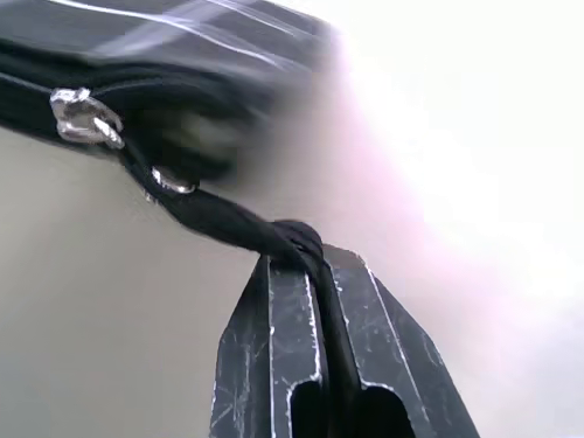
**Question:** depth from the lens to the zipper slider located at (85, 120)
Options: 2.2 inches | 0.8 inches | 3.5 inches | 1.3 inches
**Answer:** 3.5 inches

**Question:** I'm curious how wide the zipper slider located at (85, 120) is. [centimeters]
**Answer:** 1.3 centimeters

